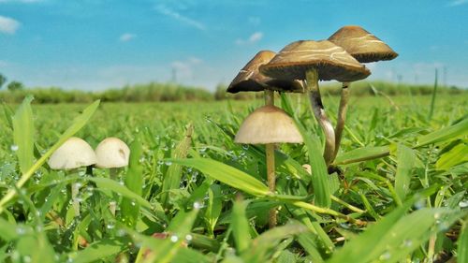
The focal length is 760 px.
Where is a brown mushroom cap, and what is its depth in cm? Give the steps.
Pixel: (314, 60)
Endpoints: (261, 65), (370, 71)
Apparent size = √((370 − 261)² + (71 − 65)²) = 109 px
Physical size ≈ 4.0 cm
Distance from the camera = focal length × physical size / apparent size = 760 × 4.0 / 109 = 27.9 cm
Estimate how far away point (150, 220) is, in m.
0.286
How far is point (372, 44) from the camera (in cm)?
31.5
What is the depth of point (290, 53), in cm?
27.9
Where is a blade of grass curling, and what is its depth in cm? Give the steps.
Pixel: (314, 162)
Endpoints: (284, 94), (329, 206)
Apparent size = √((329 − 284)² + (206 − 94)²) = 121 px
Physical size ≈ 4.3 cm
Distance from the camera = focal length × physical size / apparent size = 760 × 4.3 / 121 = 27.0 cm
